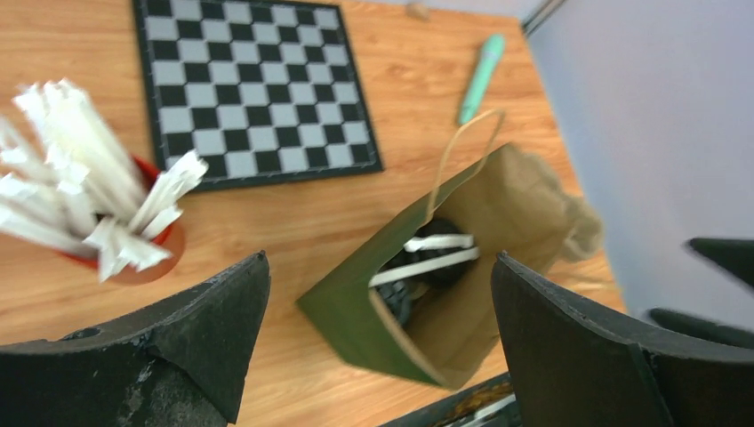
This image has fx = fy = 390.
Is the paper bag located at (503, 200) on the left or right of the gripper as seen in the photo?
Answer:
Right, that's it.
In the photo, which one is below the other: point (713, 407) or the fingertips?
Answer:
Point (713, 407) appears below the fingertips in the photo.
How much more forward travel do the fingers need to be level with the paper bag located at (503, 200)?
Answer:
20.5 cm forward.
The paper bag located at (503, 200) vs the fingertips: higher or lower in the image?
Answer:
In the image, the paper bag located at (503, 200) appears higher than the fingertips.
